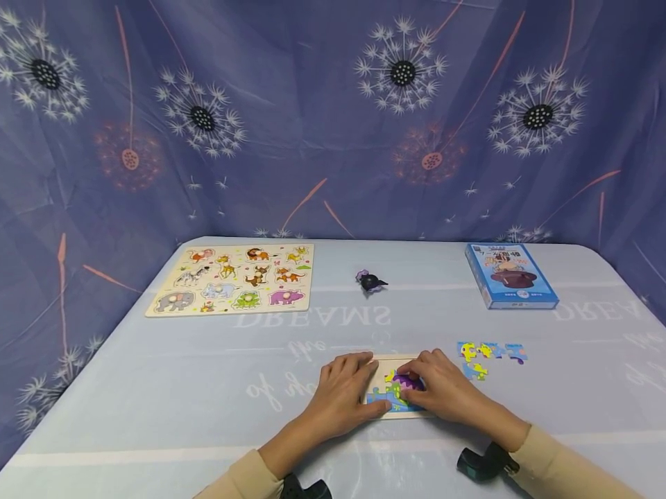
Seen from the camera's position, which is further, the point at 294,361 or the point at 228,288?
the point at 228,288

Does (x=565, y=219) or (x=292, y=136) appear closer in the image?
(x=292, y=136)

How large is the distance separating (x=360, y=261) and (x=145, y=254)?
44.7 cm

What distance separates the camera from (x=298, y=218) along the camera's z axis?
765mm

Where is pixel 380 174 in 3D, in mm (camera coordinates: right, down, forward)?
(97, -171, 654)

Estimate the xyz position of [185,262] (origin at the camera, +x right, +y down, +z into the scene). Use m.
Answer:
(-0.317, 0.031, 0.738)

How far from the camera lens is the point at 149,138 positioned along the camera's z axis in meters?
0.672

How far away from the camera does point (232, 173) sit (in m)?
0.696

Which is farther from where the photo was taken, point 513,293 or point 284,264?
point 284,264

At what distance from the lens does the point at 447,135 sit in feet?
1.903

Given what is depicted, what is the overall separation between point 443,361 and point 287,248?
0.457 meters

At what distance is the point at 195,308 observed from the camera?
0.633 metres

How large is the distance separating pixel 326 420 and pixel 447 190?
533 mm

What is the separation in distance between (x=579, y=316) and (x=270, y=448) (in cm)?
58.6

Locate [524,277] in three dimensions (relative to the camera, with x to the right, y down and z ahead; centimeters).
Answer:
(38.8, 6.3, 61.3)

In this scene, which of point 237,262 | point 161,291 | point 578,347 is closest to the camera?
point 578,347

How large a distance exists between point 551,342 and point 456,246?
1.060ft

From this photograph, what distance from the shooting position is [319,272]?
0.700 m

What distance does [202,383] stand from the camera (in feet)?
1.665

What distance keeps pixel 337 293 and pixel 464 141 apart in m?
0.412

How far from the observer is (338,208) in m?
0.727

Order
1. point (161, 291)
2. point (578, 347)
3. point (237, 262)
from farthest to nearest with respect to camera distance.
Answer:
point (237, 262)
point (161, 291)
point (578, 347)

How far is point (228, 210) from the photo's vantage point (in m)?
0.787
